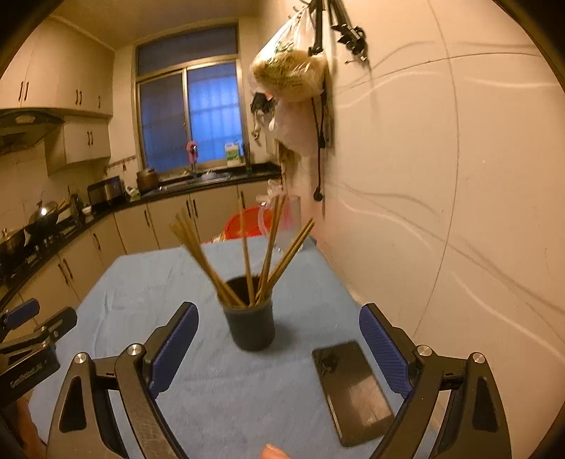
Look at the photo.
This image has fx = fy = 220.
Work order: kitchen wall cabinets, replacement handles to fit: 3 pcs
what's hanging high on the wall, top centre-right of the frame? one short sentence It's a filled plastic bag.
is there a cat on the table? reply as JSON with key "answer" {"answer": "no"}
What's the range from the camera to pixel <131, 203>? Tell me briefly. About 4.7 ft from the camera.
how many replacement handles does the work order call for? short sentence The work order calls for 3 pcs.
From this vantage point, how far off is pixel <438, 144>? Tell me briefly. 0.8 ft from the camera.
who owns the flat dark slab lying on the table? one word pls Unknown
